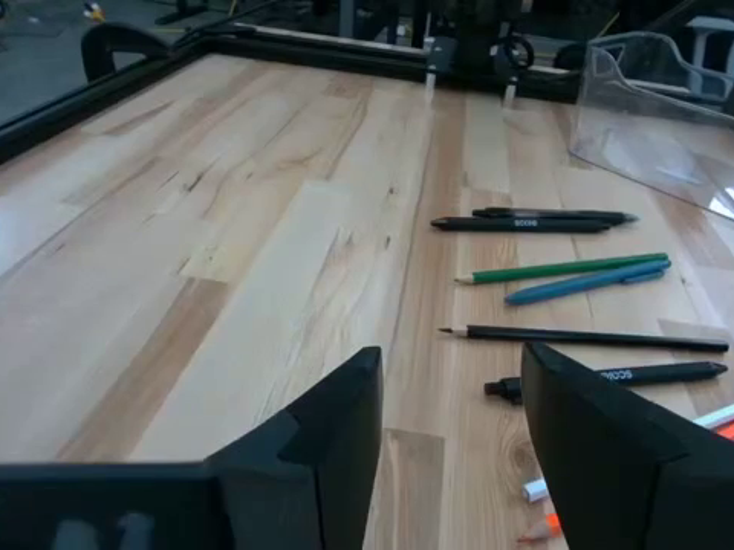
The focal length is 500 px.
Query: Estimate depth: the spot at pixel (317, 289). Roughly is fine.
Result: 31 centimetres
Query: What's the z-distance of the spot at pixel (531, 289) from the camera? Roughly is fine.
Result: 32 centimetres
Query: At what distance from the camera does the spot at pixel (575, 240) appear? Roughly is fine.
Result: 38 centimetres
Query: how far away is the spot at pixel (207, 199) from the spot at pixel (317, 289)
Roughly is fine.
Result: 14 centimetres
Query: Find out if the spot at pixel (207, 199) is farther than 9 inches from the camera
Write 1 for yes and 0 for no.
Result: 1
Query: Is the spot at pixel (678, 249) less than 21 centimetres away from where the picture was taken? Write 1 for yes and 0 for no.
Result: 0
